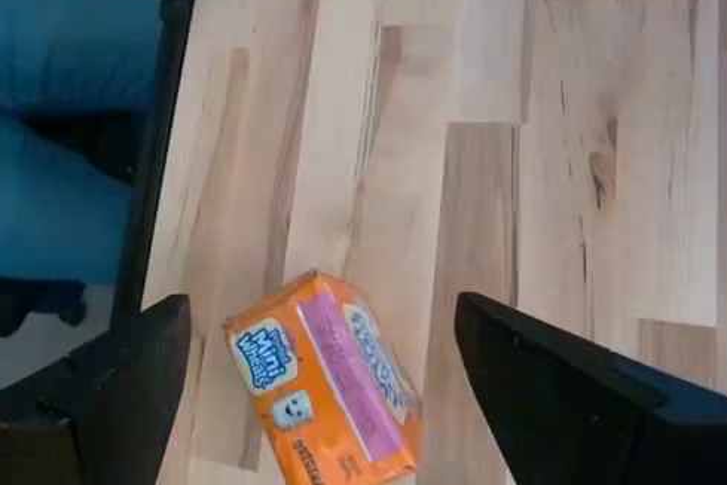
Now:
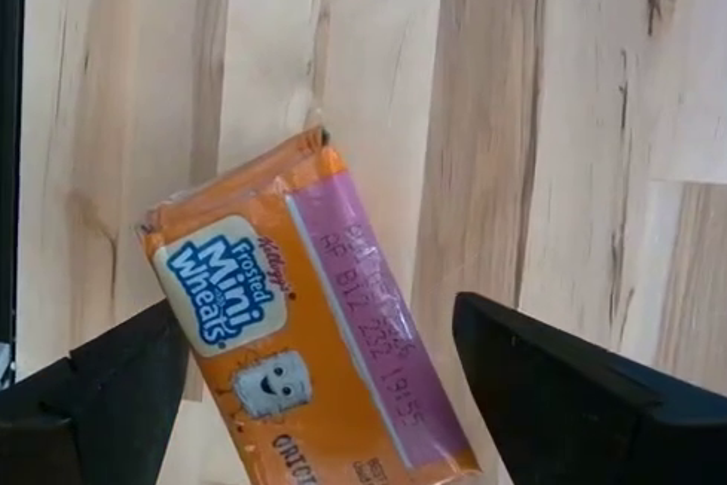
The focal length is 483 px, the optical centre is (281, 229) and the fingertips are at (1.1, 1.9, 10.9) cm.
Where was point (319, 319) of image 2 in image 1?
[315, 371]
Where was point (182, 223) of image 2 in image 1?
[244, 322]
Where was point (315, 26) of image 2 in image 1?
[354, 195]
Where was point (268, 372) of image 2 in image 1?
[289, 402]
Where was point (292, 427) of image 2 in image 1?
[303, 435]
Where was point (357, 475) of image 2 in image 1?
[341, 466]
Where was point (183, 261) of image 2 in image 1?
[244, 342]
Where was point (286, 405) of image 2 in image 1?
[299, 422]
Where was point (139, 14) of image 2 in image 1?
[236, 182]
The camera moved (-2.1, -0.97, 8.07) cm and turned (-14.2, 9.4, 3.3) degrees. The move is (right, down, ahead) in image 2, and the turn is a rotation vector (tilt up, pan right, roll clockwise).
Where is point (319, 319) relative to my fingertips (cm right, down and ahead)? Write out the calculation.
Same point in image 1: (315, 371)
Lens distortion: small
With the camera's turn undone = (315, 371) rotated by (14.2, -9.4, -3.3) degrees = (240, 247)
Parallax in x = 240 - 319 = -79 px
Pixels from centre = 240 - 281 = -41 px
Depth = (focal length * move right - pixels from centre * move ahead) / parallax = (483 * (-2.1) - (-41) * 8.07) / (-79) = (-1014.3 - (-330.87)) / (-79) = -683.43 / (-79) = 8.7 cm
Right of the camera = (x - centre x) * depth / focal length = (319 - 281) * 8.7 / 483 = 0.7 cm
Down from the camera = (y - centre y) * depth / focal length = (319 - 229) * 8.7 / 483 = 1.6 cm
Offset = (right, down, depth) - fingertips = (0.7, 1.6, 8.7) - (1.1, 1.9, 10.9) = (-0.4, -0.3, -2.2) cm
Between the fingers? maybe
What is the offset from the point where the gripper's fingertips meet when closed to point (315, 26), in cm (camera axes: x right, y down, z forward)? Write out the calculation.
Same point in image 1: (354, 195)
Lens distortion: small
With the camera's turn undone = (354, 195) rotated by (14.2, -9.4, -3.3) degrees = (270, 69)
Parallax in x = 270 - 315 = -45 px
Pixels from centre = 270 - 281 = -11 px
Depth = (focal length * move right - pixels from centre * move ahead) / parallax = (483 * (-2.1) - (-11) * 8.07) / (-45) = (-1014.3 - (-88.77)) / (-45) = -925.53 / (-45) = 20.6 cm
Right of the camera = (x - centre x) * depth / focal length = (315 - 281) * 20.6 / 483 = 1.5 cm
Down from the camera = (y - centre y) * depth / focal length = (26 - 229) * 20.6 / 483 = -8.7 cm
Offset = (right, down, depth) - fingertips = (1.5, -8.7, 20.6) - (1.1, 1.9, 10.9) = (0.4, -10.6, 9.7) cm
Between the fingers? no
